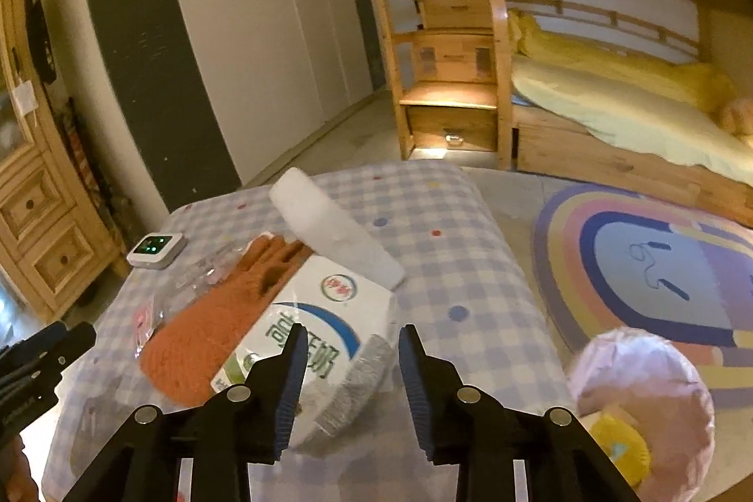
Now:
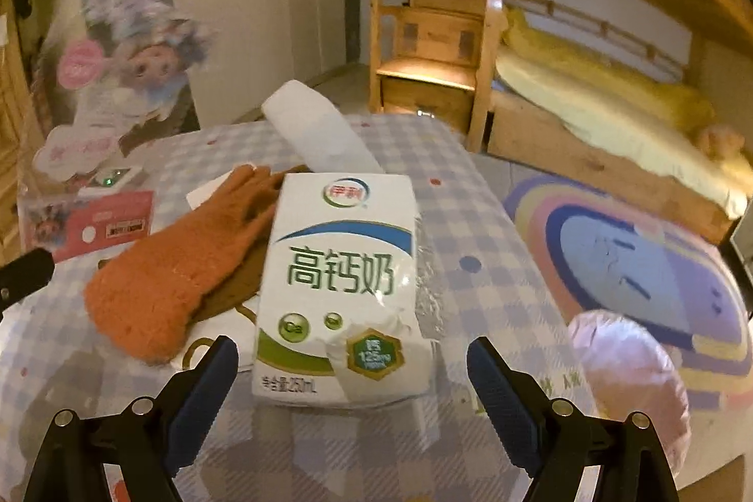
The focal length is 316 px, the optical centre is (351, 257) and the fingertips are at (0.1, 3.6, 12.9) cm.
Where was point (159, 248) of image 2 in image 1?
[196, 321]
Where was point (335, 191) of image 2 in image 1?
[331, 284]
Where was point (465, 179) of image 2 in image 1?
[465, 225]
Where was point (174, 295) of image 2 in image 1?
[211, 358]
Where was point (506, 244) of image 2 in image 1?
[496, 289]
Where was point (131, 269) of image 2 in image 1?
[176, 339]
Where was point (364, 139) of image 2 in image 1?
[375, 194]
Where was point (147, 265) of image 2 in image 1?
[188, 335]
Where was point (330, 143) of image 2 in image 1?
[332, 232]
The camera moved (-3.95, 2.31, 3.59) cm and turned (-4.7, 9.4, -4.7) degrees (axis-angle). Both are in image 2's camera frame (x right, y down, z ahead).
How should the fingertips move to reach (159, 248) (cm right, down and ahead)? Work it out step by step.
Match in image 1: (196, 321)
Lens distortion: too large to triangulate
Estimated depth ≈ 16.5 cm
Right of the camera ≈ -11.6 cm
Down from the camera ≈ -0.5 cm
Offset = (right, down, depth) − fingertips = (-11.6, -0.5, 16.5) − (0.1, 3.6, 12.9) = (-11.7, -4.1, 3.6) cm
If I closed now, would that point be between the fingertips? no
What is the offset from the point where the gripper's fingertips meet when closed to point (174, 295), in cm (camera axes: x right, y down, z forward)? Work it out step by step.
Match in image 1: (211, 358)
Lens distortion: significant, but it mostly cancels in the depth
Corrected for the turn = (211, 358) rotated by (4.7, -9.4, 4.7) degrees = (140, 323)
Parallax in x = 140 − 174 = -34 px
Pixels from centre = 140 − 351 = -211 px
Depth = (focal length × move right − pixels from centre × move ahead) ÷ parallax = (316 × (-3.95) − (-211) × 3.59) ÷ (-34) = (-1248.2 − (-757.49)) ÷ (-34) = -490.71 ÷ (-34) = 14.4 cm
Right of the camera ≈ -9.1 cm
Down from the camera ≈ 2.0 cm
Offset = (right, down, depth) − fingertips = (-9.1, 2.0, 14.4) − (0.1, 3.6, 12.9) = (-9.2, -1.6, 1.5) cm
If I closed now, would that point be between the fingertips? no
